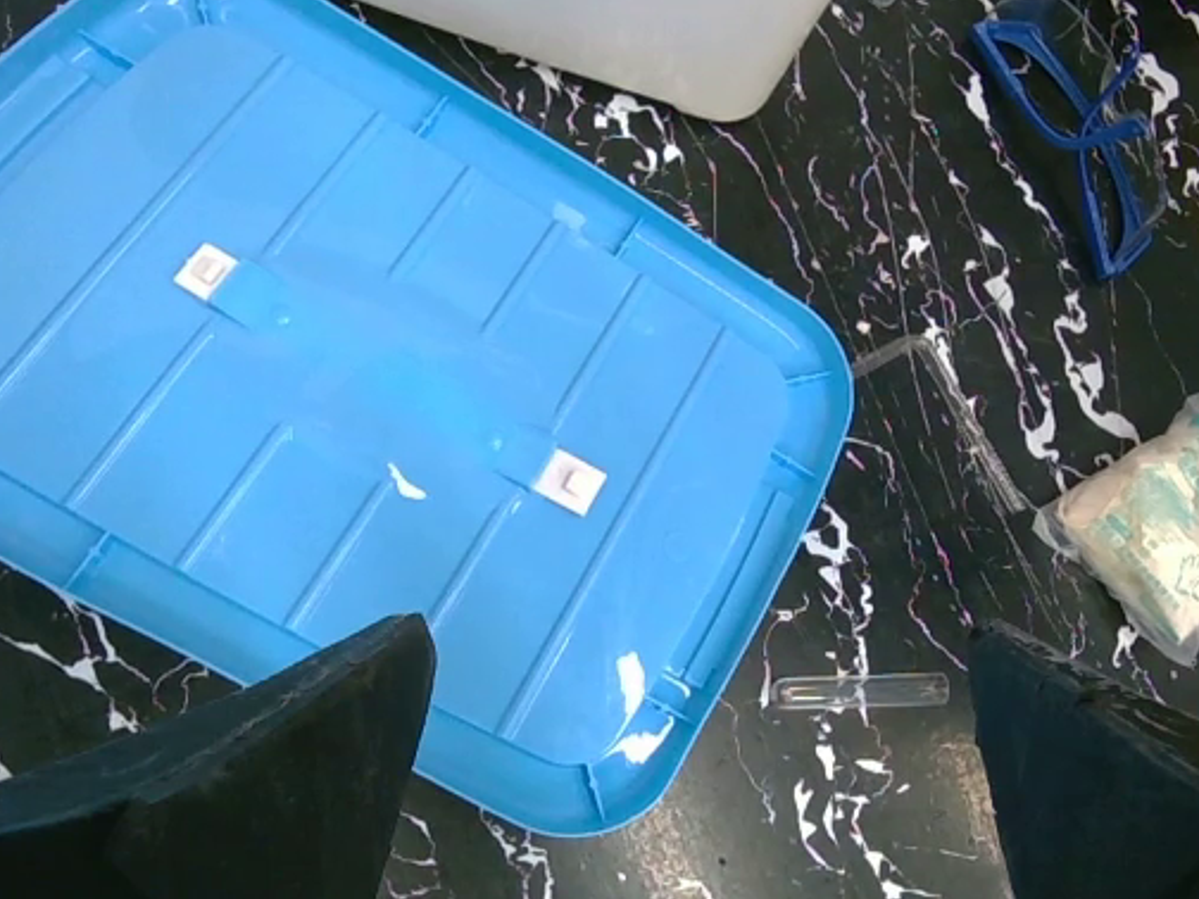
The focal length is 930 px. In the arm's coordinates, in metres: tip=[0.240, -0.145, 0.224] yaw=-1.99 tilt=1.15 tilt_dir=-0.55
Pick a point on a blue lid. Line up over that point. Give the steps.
Blue lid: pixel (317, 355)
Going straight down, the gripper lands at: (540, 712)
Offset right in the picture: about -0.090 m
Offset up in the picture: about 0.128 m
Picture right, in the arm's axes = (cos(yaw), sin(yaw)) = (cos(-1.99), sin(-1.99)) = (-0.407, -0.913)
Picture up, in the arm's axes = (-sin(yaw), cos(yaw)) = (0.913, -0.407)
Move = offset right * picture right + offset up * picture up = -0.090 * (-0.407, -0.913) + 0.128 * (0.913, -0.407) = (0.153, 0.030) m
New position = tip + move = (0.240, -0.145) + (0.153, 0.030) = (0.393, -0.115) m
Distance to move = sqrt(0.153^2 + 0.030^2) = 0.156 m
Lined up before the move (within 0.02 m)? 0.156 >= 0.02, so no
